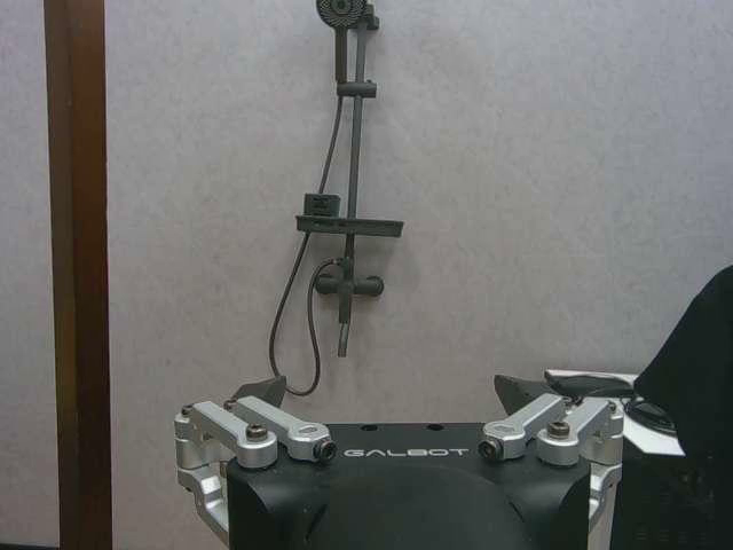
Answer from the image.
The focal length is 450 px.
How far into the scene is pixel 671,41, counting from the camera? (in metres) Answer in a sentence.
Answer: The image puts pixel 671,41 at a depth of 1.19m.
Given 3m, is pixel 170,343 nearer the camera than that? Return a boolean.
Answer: true
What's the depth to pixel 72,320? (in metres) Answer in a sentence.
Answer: The camera is separated from pixel 72,320 by 0.46m.
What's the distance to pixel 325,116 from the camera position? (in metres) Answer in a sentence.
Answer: Pixel 325,116 is at a depth of 1.25m.
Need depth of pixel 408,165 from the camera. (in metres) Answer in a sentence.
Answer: Looking through the camera, pixel 408,165 is about 1.25m away.
